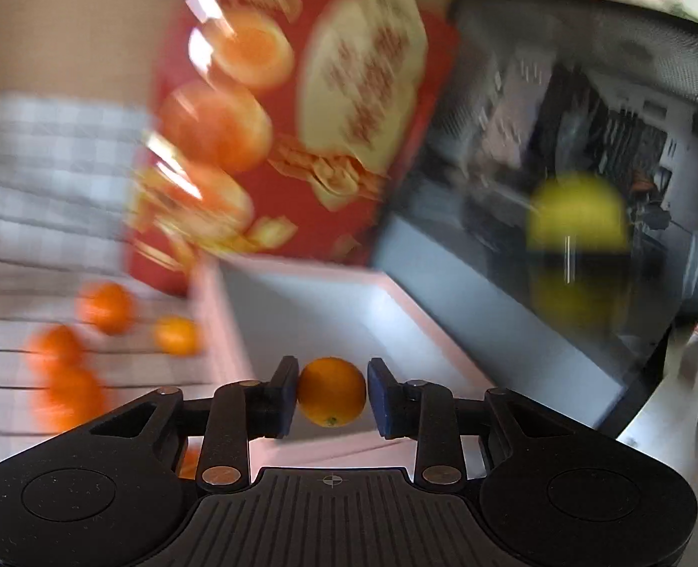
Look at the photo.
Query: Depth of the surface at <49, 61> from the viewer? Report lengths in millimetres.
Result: About 219 millimetres
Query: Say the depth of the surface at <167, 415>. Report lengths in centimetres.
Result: About 7.6 centimetres
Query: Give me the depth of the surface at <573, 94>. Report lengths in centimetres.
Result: About 27.4 centimetres
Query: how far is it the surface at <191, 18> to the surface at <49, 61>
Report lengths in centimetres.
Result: About 15.4 centimetres
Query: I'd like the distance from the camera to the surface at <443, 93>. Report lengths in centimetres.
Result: About 38.5 centimetres
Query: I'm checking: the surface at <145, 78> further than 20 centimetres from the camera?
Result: Yes
